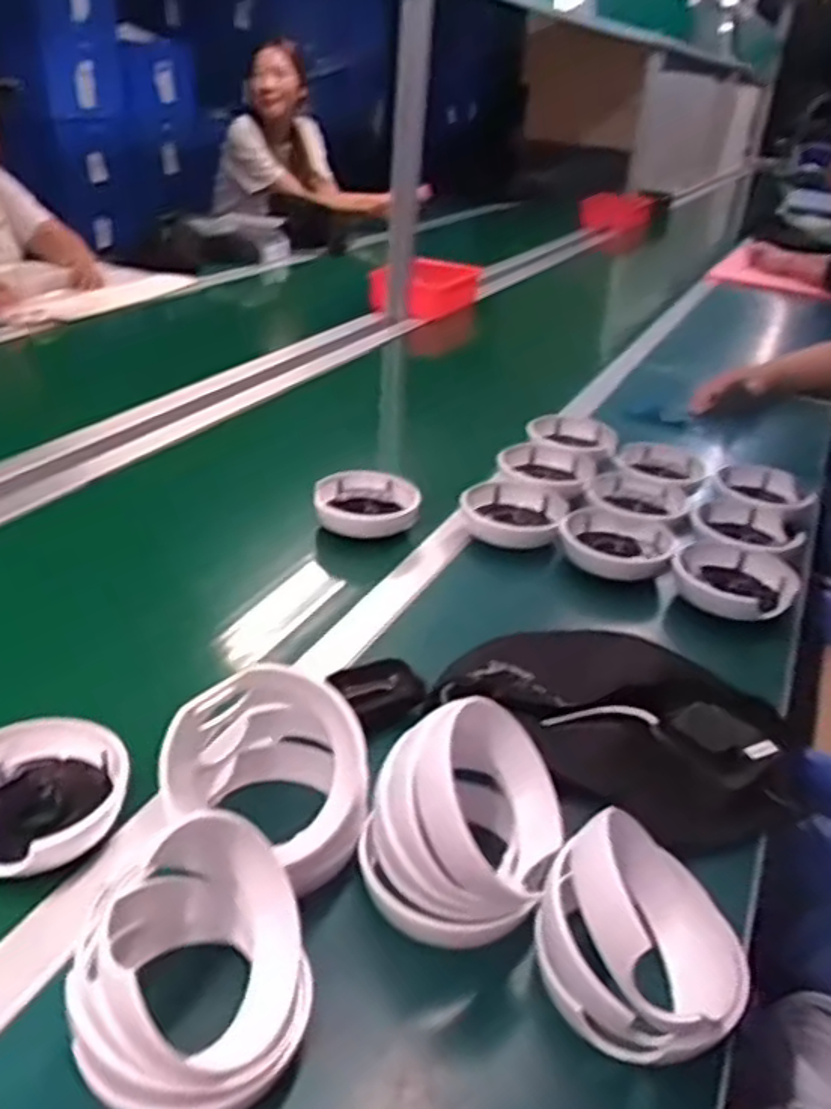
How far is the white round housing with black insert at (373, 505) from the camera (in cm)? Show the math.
Edges: (312, 502), (421, 502)
Actual size ≈ 12.2 cm
Size in pixels = 421 − 312 = 109 px
Focal length ≈ 860 px
Distance from the camera = focal length × actual size / size in pixels = 860 × 12.2 / 109 = 96.3 cm
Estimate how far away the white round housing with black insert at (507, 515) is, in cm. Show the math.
Edges: (458, 502), (559, 526)
Actual size ≈ 11.8 cm
Size in pixels = √((559 − 458)² + (526 − 502)²) = 104 px
Distance from the camera = focal length × actual size / size in pixels = 860 × 11.8 / 104 = 97.6 cm
